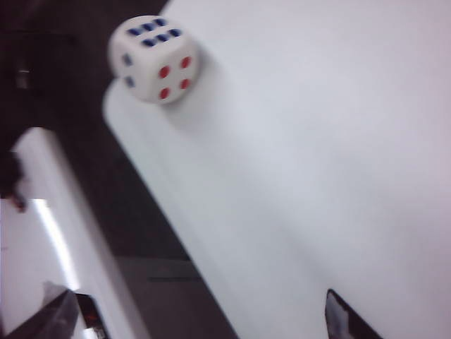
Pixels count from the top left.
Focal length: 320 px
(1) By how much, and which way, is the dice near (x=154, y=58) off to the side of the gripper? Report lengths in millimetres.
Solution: Left by 83 millimetres.
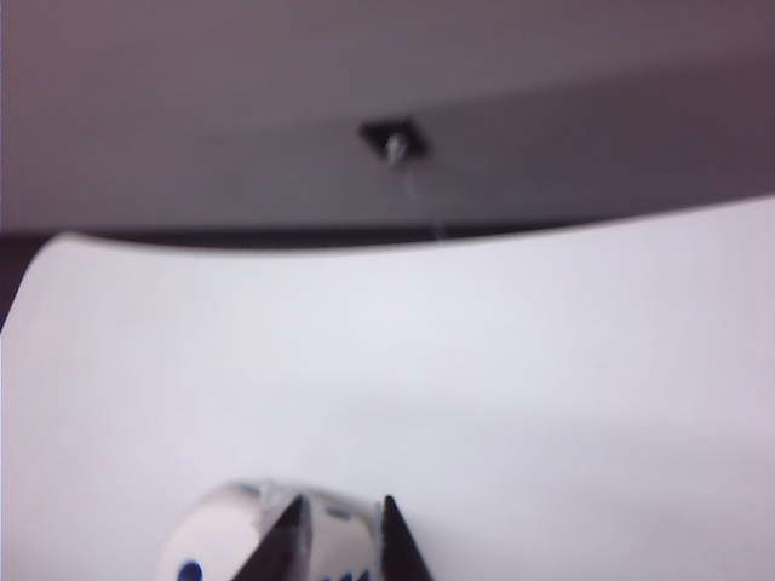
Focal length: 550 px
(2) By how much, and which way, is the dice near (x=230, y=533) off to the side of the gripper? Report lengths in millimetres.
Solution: Left by 71 millimetres.
